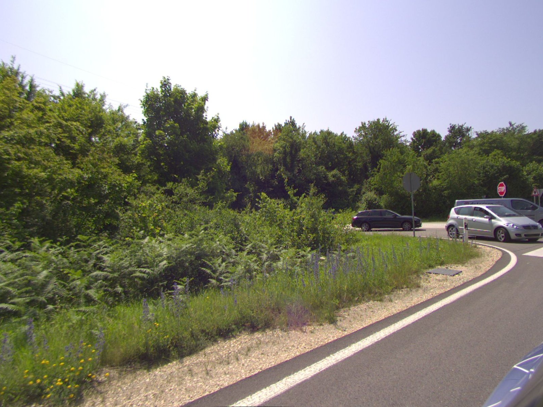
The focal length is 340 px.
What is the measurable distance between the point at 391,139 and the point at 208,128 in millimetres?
41844

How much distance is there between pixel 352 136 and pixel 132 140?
49521mm

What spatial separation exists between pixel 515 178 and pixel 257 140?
33456mm

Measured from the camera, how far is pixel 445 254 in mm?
9187

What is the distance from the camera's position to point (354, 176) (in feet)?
195

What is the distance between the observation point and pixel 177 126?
15.3 metres

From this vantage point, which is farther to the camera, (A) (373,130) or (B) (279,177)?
(A) (373,130)

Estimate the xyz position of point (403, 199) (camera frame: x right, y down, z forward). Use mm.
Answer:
(15949, -481, 41822)

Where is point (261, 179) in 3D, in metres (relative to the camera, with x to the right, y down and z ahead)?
(-1.39, -3.11, 45.45)

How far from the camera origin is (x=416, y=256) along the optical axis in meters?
8.78

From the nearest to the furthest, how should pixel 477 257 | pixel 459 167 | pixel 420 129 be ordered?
pixel 477 257, pixel 459 167, pixel 420 129

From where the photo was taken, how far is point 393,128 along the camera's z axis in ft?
177

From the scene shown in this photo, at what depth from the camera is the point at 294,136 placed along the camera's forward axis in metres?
44.7

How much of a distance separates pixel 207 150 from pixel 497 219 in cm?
1319

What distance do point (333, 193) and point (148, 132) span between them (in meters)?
34.9

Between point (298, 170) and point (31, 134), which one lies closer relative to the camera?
point (31, 134)

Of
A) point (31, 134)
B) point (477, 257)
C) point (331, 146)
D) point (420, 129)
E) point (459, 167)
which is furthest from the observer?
point (420, 129)

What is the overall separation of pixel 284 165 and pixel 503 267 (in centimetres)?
3866

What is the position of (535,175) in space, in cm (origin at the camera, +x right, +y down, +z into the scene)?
(3266, -340, 4356)

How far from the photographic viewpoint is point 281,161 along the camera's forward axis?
151ft

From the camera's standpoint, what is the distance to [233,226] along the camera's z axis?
1017cm

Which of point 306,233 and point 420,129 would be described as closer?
point 306,233

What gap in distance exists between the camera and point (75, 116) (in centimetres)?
1326
